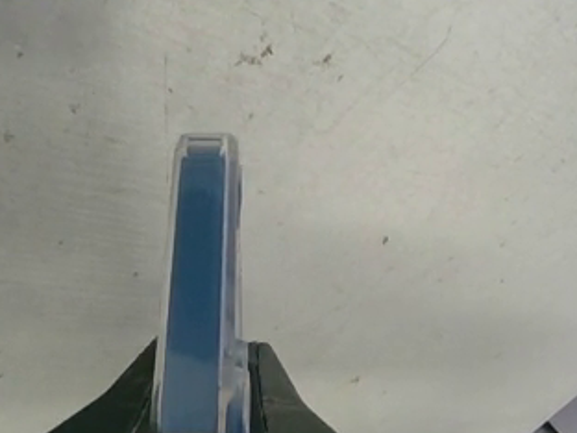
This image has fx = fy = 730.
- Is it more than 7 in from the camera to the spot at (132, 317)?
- Yep.
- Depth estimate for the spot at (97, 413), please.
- Around 0.096 m.
